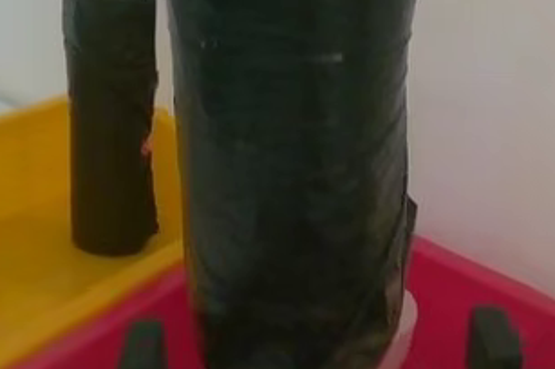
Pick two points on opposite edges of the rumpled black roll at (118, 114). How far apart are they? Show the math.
Actual span ≈ 4.5 cm
Endpoints: (70, 116), (153, 114)
Span in the image = √((153 − 70)² + (116 − 114)²) = 83 px
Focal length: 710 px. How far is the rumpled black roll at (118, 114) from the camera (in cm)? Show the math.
Distance from the camera = focal length × actual span ÷ span in the image = 710 × 4.5 ÷ 83 = 38.5 cm
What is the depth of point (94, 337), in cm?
28.2
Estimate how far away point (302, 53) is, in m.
0.12
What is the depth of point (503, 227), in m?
0.40
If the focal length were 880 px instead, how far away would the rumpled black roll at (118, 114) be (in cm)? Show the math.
Distance from the camera = focal length × actual span ÷ span in the image = 880 × 4.5 ÷ 83 = 47.7 cm
